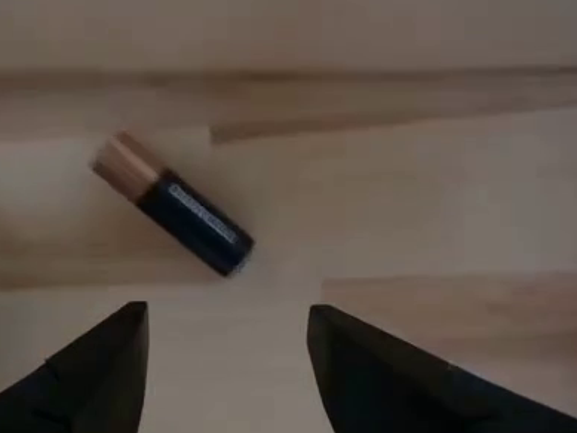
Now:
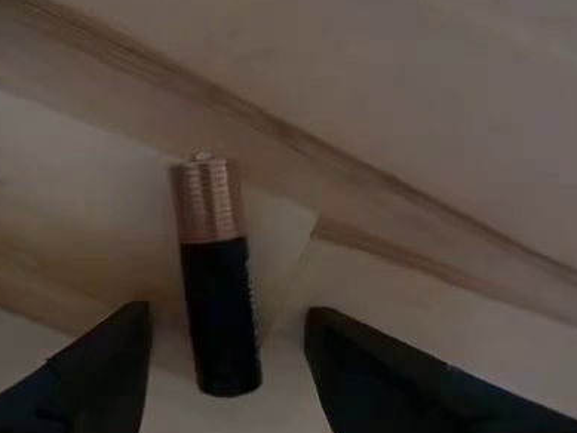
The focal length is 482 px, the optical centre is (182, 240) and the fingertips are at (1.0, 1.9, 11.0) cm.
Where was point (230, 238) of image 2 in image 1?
[158, 178]
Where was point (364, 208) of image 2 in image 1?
[238, 106]
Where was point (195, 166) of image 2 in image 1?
[104, 150]
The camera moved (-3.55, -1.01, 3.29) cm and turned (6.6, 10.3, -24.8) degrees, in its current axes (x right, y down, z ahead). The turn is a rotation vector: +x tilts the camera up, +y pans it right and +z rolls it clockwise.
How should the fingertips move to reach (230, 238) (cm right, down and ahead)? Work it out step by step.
Match in image 1: (158, 178)
Lens distortion: small
Without the rotation = (158, 178) rotated by (-6.6, -10.3, 24.8) degrees = (90, 209)
Shift in x = 90 - 230 = -140 px
Pixels from centre = 90 - 182 = -92 px
Depth = (focal length * move right - pixels from centre * move ahead) / shift = (482 * (-3.55) - (-92) * 3.29) / (-140) = (-1711.1 - (-302.68)) / (-140) = -1408.42 / (-140) = 10.1 cm
Right of the camera = (x - centre x) * depth / focal length = (230 - 182) * 10.1 / 482 = 1.0 cm
Down from the camera = (y - centre y) * depth / focal length = (238 - 240) * 10.1 / 482 = 0.0 cm
Offset = (right, down, depth) - fingertips = (1.0, 0.0, 10.1) - (1.0, 1.9, 11.0) = (0.0, -1.9, -0.9) cm
If I closed now, would that point be between the fingertips? no
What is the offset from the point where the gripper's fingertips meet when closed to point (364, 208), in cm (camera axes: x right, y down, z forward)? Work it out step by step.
Match in image 1: (238, 106)
Lens distortion: small
Without the rotation = (238, 106) rotated by (-6.6, -10.3, 24.8) degrees = (191, 180)
Shift in x = 191 - 364 = -173 px
Pixels from centre = 191 - 182 = 9 px
Depth = (focal length * move right - pixels from centre * move ahead) / shift = (482 * (-3.55) - 9 * 3.29) / (-173) = (-1711.1 - 29.61) / (-173) = -1740.71 / (-173) = 10.1 cm
Right of the camera = (x - centre x) * depth / focal length = (364 - 182) * 10.1 / 482 = 3.8 cm
Down from the camera = (y - centre y) * depth / focal length = (208 - 240) * 10.1 / 482 = -0.7 cm
Offset = (right, down, depth) - fingertips = (3.8, -0.7, 10.1) - (1.0, 1.9, 11.0) = (2.8, -2.6, -0.9) cm
If I closed now, would that point be between the fingertips? no
